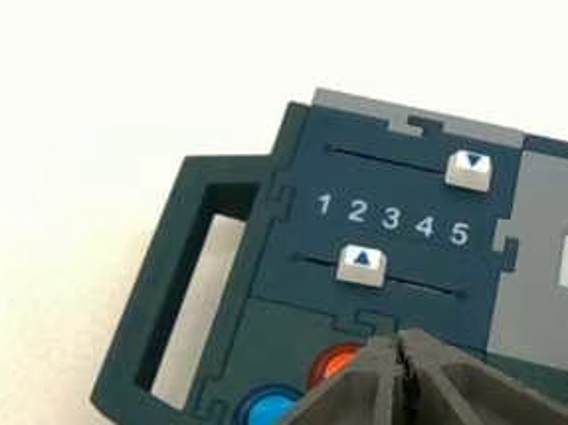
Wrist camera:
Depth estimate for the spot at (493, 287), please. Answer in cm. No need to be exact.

~35 centimeters

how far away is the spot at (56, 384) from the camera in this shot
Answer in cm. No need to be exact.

~40 centimeters

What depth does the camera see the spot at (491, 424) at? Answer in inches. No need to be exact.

~4 inches

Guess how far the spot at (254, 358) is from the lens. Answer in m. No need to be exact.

~0.34 meters

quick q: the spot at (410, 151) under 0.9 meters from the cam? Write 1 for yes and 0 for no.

1

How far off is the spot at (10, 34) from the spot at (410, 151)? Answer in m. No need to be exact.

~0.25 meters

